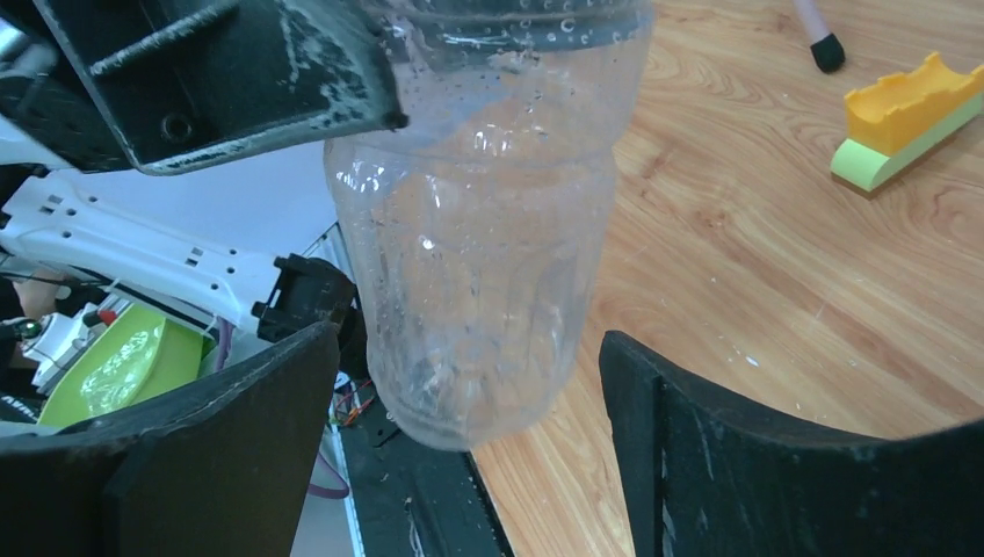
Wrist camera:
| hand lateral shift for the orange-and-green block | Right 25.7 cm |
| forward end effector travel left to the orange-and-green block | 18.2 cm |
